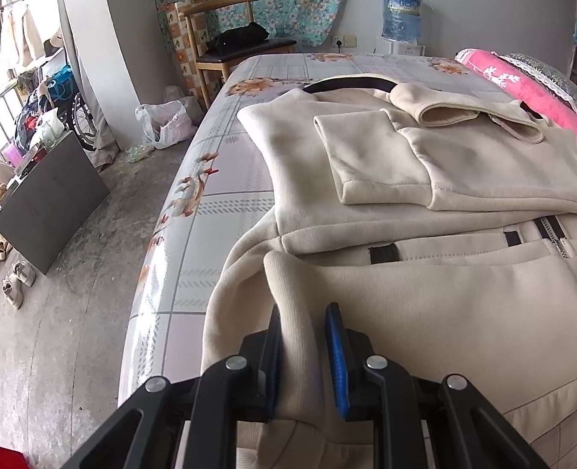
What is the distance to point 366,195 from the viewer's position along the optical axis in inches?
6.08

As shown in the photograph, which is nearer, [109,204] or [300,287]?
[300,287]

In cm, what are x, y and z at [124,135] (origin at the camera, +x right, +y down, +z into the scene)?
(-98.4, -60.6, 127.3)

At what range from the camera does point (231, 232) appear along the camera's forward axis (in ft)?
0.566

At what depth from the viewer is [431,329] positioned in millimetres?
106

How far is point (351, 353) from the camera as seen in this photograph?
81 millimetres

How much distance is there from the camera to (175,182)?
9.15 inches

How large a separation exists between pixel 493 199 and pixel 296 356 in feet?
0.543

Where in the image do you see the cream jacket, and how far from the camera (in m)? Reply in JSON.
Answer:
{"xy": [451, 288], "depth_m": 0.115}

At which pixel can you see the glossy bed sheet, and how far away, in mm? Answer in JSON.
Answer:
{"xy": [182, 237], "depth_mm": 176}

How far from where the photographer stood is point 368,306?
11.9cm

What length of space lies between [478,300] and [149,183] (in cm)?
124.1

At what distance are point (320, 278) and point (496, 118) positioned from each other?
0.273 meters

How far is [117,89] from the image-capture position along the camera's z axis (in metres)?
1.061

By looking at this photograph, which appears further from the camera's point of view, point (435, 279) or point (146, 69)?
point (146, 69)

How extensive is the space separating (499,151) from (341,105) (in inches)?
6.63

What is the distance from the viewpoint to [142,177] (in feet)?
3.663

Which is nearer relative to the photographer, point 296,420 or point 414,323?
point 296,420

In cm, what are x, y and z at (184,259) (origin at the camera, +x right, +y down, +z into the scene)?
(-6.8, 1.5, 16.3)
